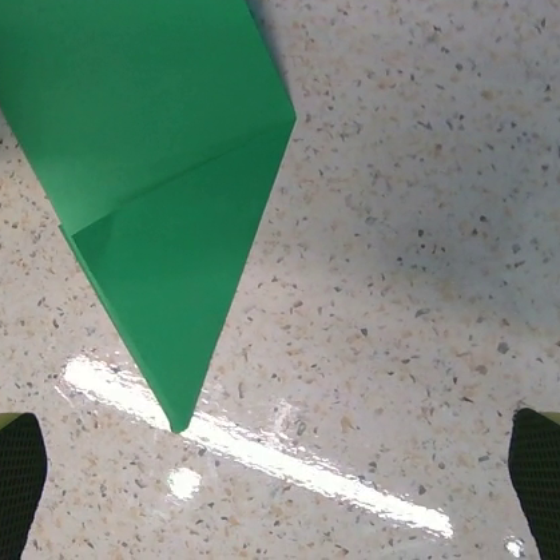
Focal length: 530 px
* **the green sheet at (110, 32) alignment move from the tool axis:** left 0.058 m and up 0.058 m
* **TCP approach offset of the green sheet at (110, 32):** 0.126 m
